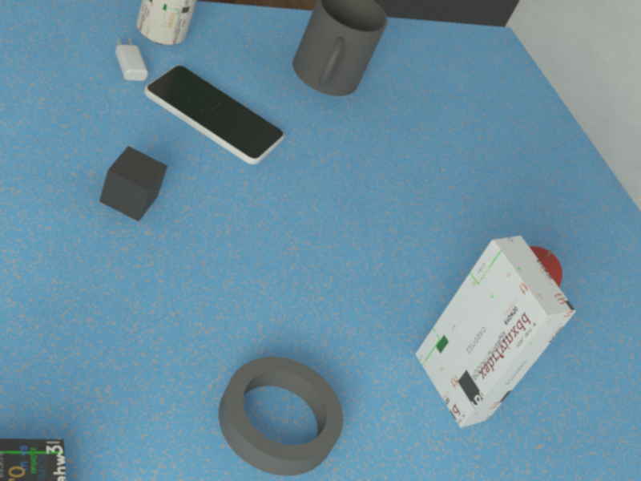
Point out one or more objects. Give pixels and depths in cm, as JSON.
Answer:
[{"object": "block", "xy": [133, 183], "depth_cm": 97.4}, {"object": "phone", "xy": [215, 114], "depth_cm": 114.4}]

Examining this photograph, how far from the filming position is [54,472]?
762 mm

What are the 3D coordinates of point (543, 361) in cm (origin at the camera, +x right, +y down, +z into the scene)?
(23.3, 12.6, 106.5)

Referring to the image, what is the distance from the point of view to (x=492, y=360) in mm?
913

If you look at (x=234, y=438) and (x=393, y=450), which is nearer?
(x=234, y=438)

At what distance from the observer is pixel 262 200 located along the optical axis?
42.75 inches

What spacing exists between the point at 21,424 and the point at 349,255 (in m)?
0.399

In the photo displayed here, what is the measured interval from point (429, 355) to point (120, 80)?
1.524 feet

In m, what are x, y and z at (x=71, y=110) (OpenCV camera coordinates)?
(-0.264, -0.138, 1.079)

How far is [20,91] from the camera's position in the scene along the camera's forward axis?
1.072 m

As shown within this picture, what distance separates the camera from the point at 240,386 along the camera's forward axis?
0.878 meters

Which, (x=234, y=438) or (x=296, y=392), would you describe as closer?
(x=234, y=438)

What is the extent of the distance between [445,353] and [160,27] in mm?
517

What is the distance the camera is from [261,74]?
1.239 meters

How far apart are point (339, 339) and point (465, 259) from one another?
0.219 m

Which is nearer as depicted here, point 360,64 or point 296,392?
point 296,392

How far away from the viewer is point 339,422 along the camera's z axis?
88.8 centimetres

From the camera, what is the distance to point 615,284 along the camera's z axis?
1.197 meters
